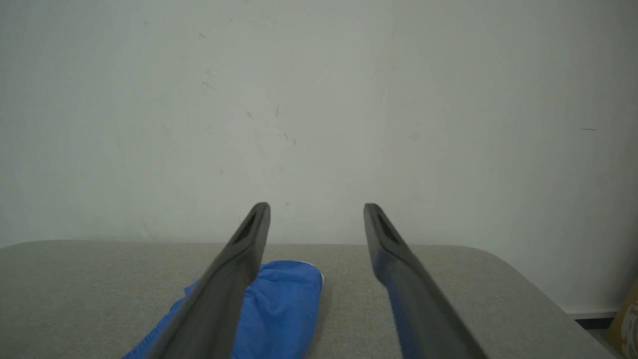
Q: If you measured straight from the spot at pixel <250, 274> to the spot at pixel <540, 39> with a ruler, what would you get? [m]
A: 0.664 metres
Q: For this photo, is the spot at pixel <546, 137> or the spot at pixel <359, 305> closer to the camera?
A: The spot at pixel <359, 305>
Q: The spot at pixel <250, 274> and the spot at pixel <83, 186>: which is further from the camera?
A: The spot at pixel <83, 186>
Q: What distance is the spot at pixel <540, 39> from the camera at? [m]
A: 0.455 metres
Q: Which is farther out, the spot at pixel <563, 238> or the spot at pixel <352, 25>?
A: The spot at pixel <563, 238>
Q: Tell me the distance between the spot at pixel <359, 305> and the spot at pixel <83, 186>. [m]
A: 0.749 metres
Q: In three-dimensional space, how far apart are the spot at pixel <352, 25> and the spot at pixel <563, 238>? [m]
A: 0.713 metres
